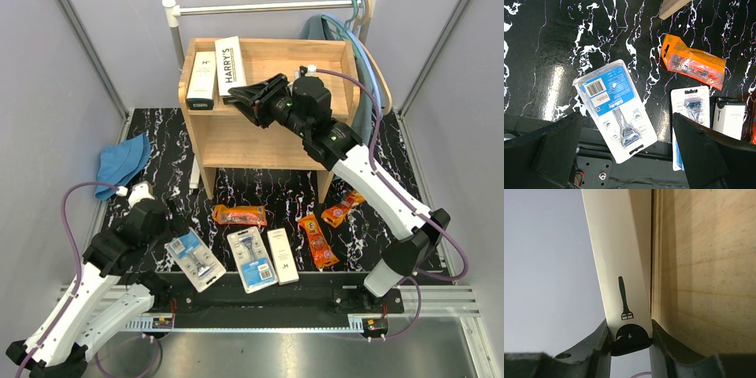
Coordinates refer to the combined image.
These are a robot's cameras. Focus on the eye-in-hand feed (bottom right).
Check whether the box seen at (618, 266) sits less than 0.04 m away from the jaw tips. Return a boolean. False
